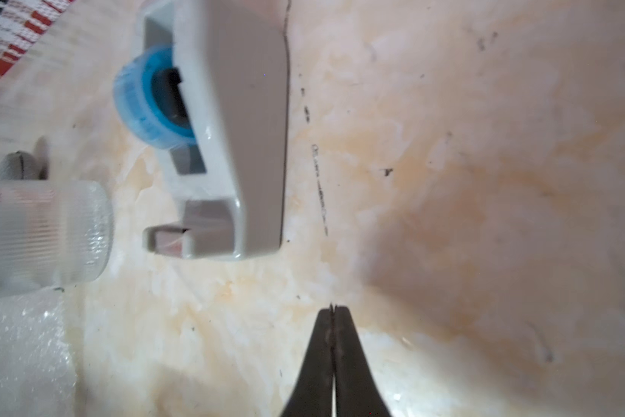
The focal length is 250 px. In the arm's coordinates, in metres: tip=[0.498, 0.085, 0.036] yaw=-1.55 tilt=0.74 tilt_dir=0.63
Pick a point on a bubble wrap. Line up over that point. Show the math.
Bubble wrap: pixel (30, 386)
Where the gripper would land: (353, 313)
Offset right in the picture: about -0.387 m
Offset up in the picture: about -0.132 m
Picture right, in the arm's axes = (cos(yaw), sin(yaw)) = (cos(-1.55), sin(-1.55)) = (0.021, -1.000)
Picture up, in the arm's axes = (-sin(yaw), cos(yaw)) = (1.000, 0.021)
Move = offset right * picture right + offset up * picture up = -0.387 * (0.021, -1.000) + (-0.132) * (1.000, 0.021) = (-0.140, 0.384) m
New position = tip + move = (0.498, 0.085) + (-0.140, 0.384) = (0.358, 0.469) m
Distance to move = sqrt((-0.140)^2 + 0.384^2) = 0.409 m
Lined up before the move (within 0.02 m)? 0.409 >= 0.02, so no
